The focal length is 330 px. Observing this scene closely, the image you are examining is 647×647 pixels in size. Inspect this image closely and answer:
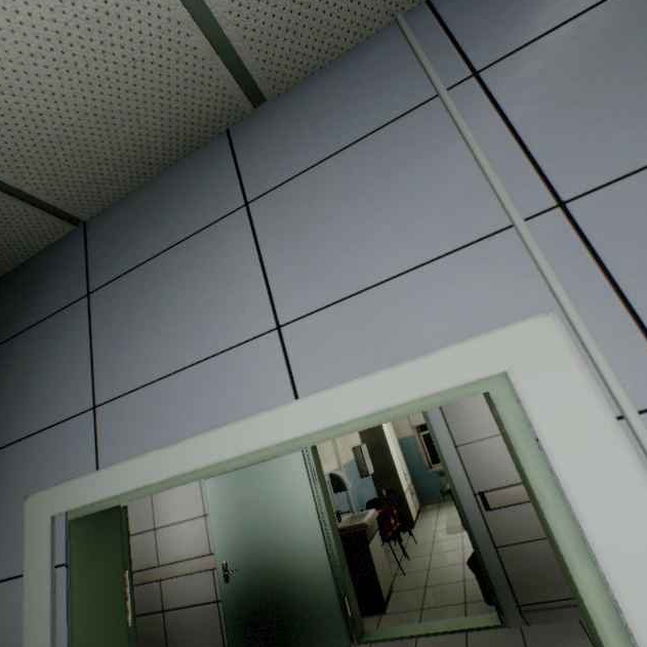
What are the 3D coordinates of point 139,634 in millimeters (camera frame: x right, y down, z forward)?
(-2512, 4254, 4511)

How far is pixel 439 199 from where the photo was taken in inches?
36.2

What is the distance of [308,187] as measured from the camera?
110cm

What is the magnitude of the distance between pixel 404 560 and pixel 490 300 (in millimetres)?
5928

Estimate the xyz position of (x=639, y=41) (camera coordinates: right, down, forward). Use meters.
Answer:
(0.79, -0.71, 0.82)

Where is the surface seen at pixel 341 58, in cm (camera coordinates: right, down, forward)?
(7, -94, 116)

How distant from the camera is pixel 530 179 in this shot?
33.1 inches

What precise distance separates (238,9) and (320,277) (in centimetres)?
83

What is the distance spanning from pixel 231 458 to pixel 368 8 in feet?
4.88

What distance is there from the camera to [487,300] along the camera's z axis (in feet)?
2.68

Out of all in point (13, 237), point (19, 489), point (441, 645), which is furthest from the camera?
point (441, 645)

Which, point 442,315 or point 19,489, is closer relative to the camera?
point 442,315

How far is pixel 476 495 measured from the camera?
3.42 m

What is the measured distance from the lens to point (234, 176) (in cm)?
123

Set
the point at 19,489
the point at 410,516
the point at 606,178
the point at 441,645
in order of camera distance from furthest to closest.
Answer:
the point at 410,516, the point at 441,645, the point at 19,489, the point at 606,178

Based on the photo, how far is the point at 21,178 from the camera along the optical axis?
1.26 m

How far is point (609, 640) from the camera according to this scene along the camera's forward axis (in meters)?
0.62

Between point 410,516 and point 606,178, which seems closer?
point 606,178

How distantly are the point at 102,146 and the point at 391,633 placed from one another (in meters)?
4.82

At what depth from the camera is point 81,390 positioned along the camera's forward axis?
129 centimetres

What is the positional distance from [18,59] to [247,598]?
4938mm

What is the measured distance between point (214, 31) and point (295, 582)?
4744 mm

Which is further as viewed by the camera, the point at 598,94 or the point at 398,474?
the point at 398,474
